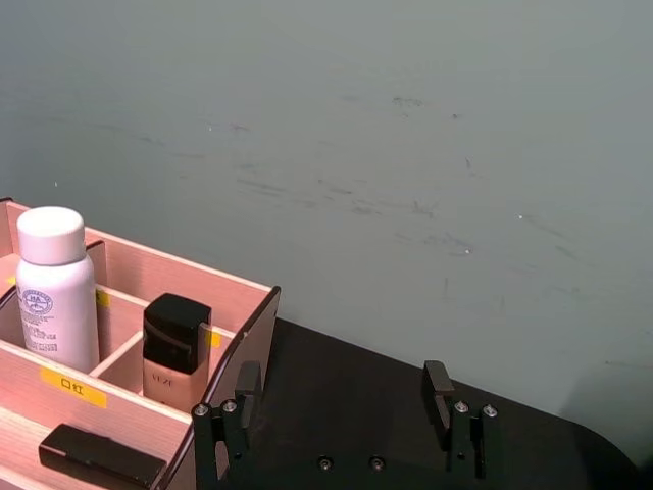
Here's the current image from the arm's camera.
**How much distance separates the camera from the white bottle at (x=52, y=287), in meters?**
About 0.249 meters.

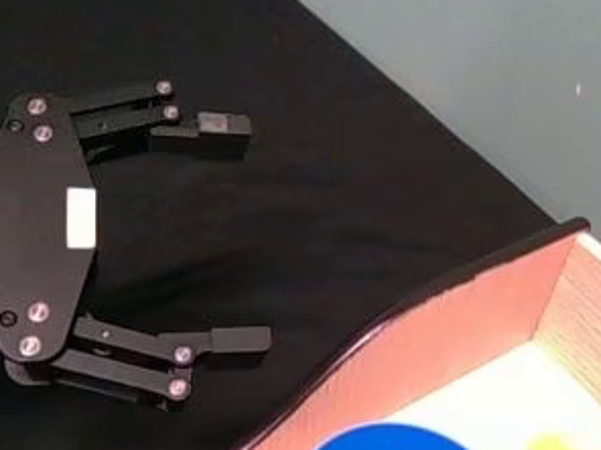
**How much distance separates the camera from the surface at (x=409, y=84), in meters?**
About 0.590 meters.

